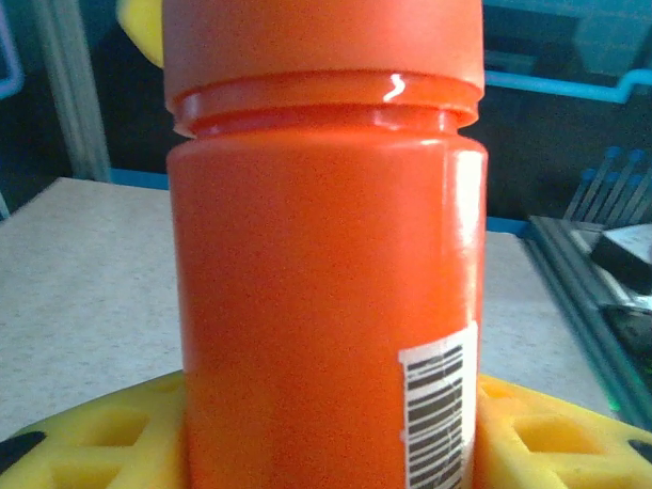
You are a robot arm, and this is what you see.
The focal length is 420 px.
Operator: Between the surface at (639, 145) and the surface at (162, 162), what's the distance?
Robot: Approx. 74.1 cm
Operator: Who is nearer to the camera, the surface at (639, 145) or the bottle located at (321, 272)?
Robot: The bottle located at (321, 272)
Operator: The surface at (162, 162) and the surface at (586, 325): which one is nearer to the camera?
Robot: The surface at (586, 325)
